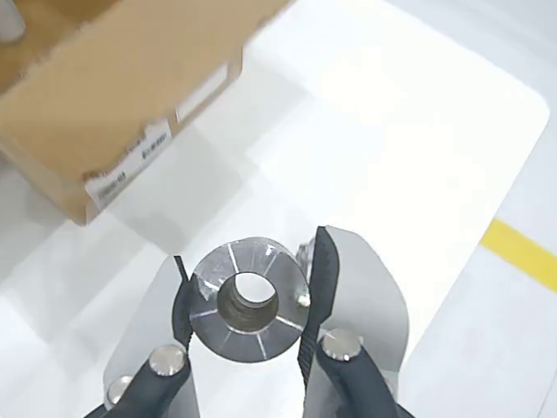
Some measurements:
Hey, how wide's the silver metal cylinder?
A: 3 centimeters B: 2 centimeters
A
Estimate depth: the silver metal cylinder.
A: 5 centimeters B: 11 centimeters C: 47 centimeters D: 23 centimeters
B
